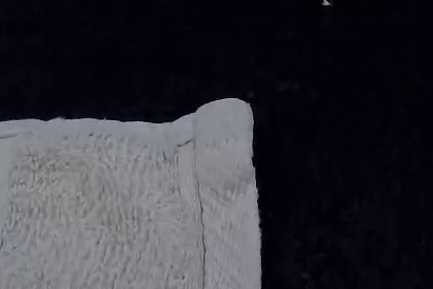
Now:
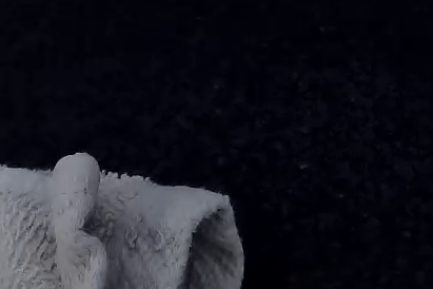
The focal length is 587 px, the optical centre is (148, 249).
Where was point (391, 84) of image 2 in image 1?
out of view
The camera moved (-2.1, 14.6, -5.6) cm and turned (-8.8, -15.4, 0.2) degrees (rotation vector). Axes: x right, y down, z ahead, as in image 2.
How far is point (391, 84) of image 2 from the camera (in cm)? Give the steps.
In image 1: out of view, so can't triangulate
Depth by eye ≈ 14.0 cm
